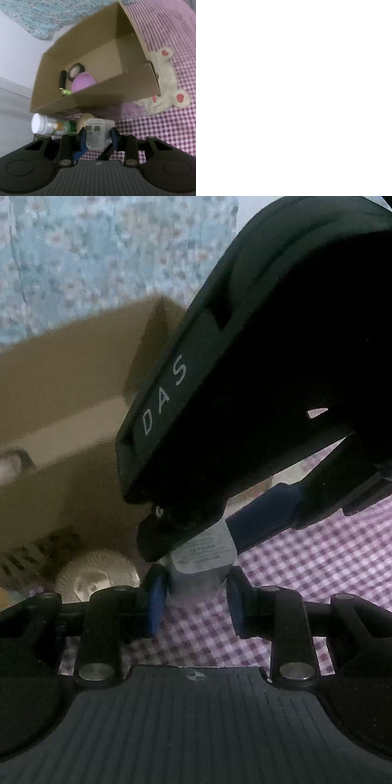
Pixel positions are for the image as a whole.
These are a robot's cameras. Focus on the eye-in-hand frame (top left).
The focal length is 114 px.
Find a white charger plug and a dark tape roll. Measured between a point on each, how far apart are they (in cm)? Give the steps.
White charger plug: pixel (95, 134), depth ≈ 12.6 cm
Dark tape roll: pixel (75, 71), depth ≈ 34.2 cm
Offset in the image plane ≈ 15.3 cm
Depth offset = 34.2 - 12.6 = 21.6 cm
Distance = sqrt(offset in the image plane^2 + depth offset^2) = sqrt(15.3^2 + 21.6^2) = 26.5 cm
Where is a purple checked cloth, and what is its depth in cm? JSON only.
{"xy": [182, 135], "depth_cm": 15.3}
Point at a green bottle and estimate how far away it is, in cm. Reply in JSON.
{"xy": [69, 127], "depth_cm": 24.9}
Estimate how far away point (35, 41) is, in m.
0.825
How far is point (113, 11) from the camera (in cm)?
20.8
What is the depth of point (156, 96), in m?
0.201
